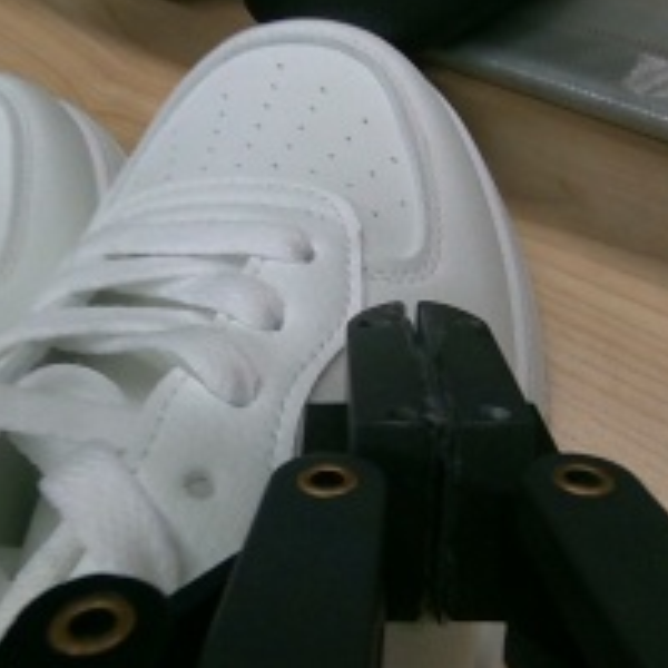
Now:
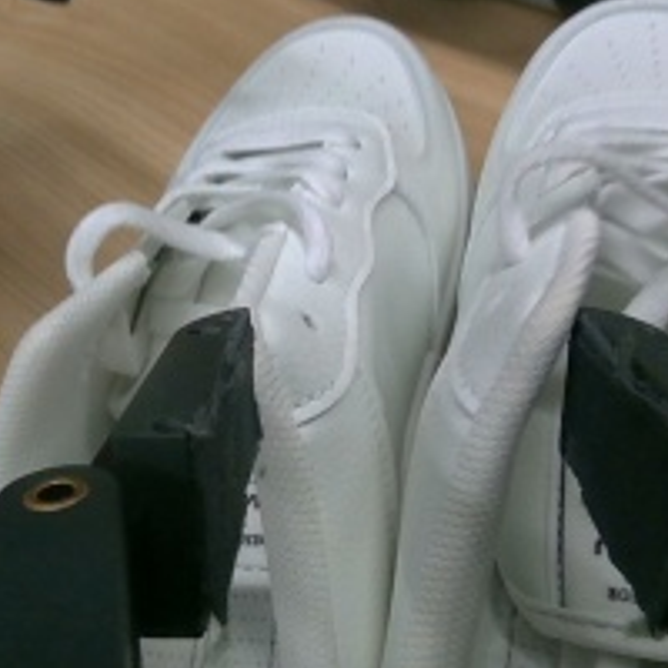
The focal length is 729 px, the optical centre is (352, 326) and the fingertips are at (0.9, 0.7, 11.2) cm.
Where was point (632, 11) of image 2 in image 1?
[268, 45]
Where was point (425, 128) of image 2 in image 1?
[11, 226]
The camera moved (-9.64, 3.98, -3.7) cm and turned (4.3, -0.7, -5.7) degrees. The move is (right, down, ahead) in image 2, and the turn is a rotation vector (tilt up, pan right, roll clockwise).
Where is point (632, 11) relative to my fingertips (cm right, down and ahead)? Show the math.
In image 1: (268, 45)
Lens distortion: small
With the camera's turn undone = (268, 45) rotated by (-4.3, 0.7, 5.7) degrees = (304, 100)
Shift in x = 304 - 632 = -328 px
Pixels from centre = 304 - 352 = -48 px
Depth = (focal length · move right - pixels from centre · move ahead) / shift = (729 · (-9.64) - (-48) · (-3.7)) / (-328) = (-7027.56 - 177.6) / (-328) = -7205.16 / (-328) = 22.0 cm
Right of the camera = (x - centre x) · depth / focal length = (632 - 352) · 22.0 / 729 = 8.4 cm
Down from the camera = (y - centre y) · depth / focal length = (11 - 326) · 22.0 / 729 = -9.5 cm
From the fingertips = (right, down, depth) - fingertips = (8.4, -9.5, 22.0) - (0.9, 0.7, 11.2) = (7.5, -10.2, 10.8) cm
Between the fingers? no
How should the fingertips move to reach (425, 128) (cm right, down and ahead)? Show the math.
In image 1: (11, 226)
Lens distortion: small
With the camera's turn undone = (11, 226) rotated by (-4.3, 0.7, 5.7) degrees = (34, 249)
Shift in x = 34 - 425 = -391 px
Pixels from centre = 34 - 352 = -318 px
Depth = (focal length · move right - pixels from centre · move ahead) / shift = (729 · (-9.64) - (-318) · (-3.7)) / (-391) = (-7027.56 - 1176.6) / (-391) = -8204.16 / (-391) = 21.0 cm
Right of the camera = (x - centre x) · depth / focal length = (425 - 352) · 21.0 / 729 = 2.1 cm
Down from the camera = (y - centre y) · depth / focal length = (128 - 326) · 21.0 / 729 = -5.7 cm
From the fingertips = (right, down, depth) - fingertips = (2.1, -5.7, 21.0) - (0.9, 0.7, 11.2) = (1.2, -6.4, 9.8) cm
Between the fingers? no
